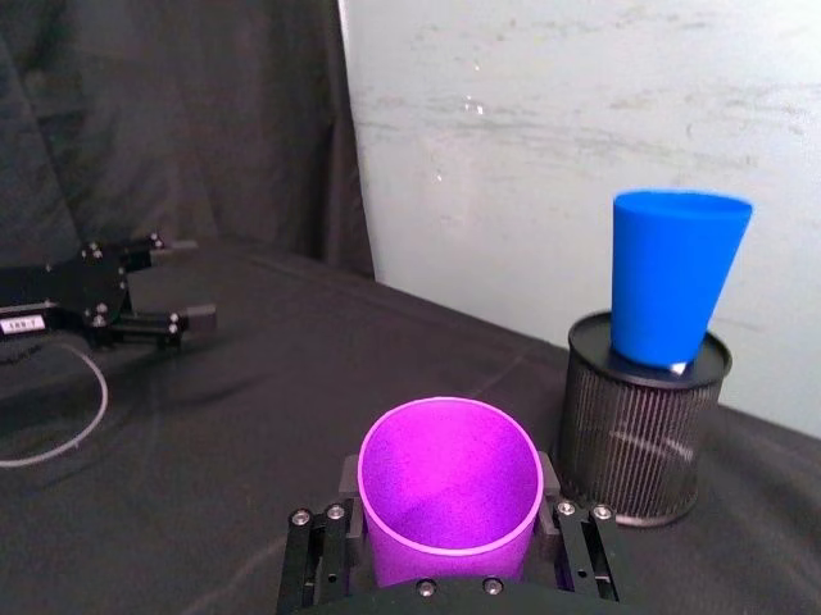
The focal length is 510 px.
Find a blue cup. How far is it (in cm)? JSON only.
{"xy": [676, 240], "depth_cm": 22.7}
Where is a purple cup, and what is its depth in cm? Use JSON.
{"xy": [452, 481], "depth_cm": 17.3}
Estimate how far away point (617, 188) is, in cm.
65.7
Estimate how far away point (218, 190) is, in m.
0.819
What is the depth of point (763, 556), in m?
0.265
